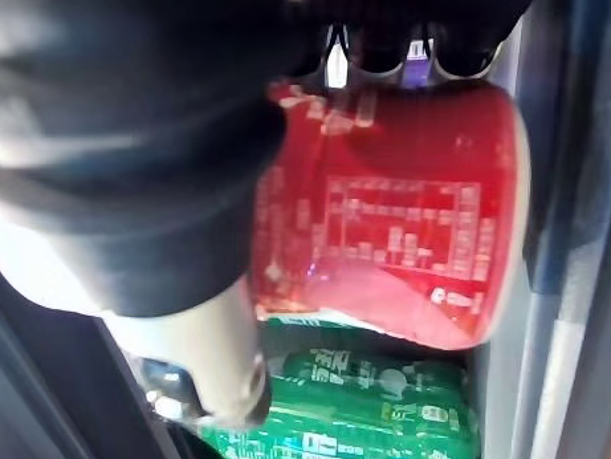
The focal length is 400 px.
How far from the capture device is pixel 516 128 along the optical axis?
0.281 feet

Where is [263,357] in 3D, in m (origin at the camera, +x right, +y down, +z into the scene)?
(-0.010, 0.030, 0.096)

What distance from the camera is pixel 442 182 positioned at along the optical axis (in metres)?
0.086

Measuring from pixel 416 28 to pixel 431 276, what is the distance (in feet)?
0.180

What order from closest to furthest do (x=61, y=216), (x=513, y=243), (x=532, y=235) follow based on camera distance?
1. (x=61, y=216)
2. (x=513, y=243)
3. (x=532, y=235)

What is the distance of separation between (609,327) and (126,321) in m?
0.115

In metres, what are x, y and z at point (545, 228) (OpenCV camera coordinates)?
(0.068, 0.000, 0.117)

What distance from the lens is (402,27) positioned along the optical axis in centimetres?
8.8

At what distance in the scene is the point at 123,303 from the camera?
6.8 centimetres

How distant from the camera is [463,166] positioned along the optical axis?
85mm

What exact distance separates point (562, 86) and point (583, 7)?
1.8 centimetres

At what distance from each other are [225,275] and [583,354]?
10.9 cm

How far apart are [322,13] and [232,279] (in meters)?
0.059

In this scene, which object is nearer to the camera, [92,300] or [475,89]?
[92,300]

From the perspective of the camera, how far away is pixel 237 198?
64mm

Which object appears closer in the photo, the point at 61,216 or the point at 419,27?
the point at 61,216

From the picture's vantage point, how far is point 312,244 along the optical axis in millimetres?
92

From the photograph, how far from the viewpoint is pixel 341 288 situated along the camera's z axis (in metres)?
0.091

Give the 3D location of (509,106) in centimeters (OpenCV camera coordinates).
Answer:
(4.4, -2.7, 8.8)

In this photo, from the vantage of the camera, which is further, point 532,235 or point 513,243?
point 532,235

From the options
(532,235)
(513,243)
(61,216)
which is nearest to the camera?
(61,216)

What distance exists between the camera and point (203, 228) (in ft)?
0.203
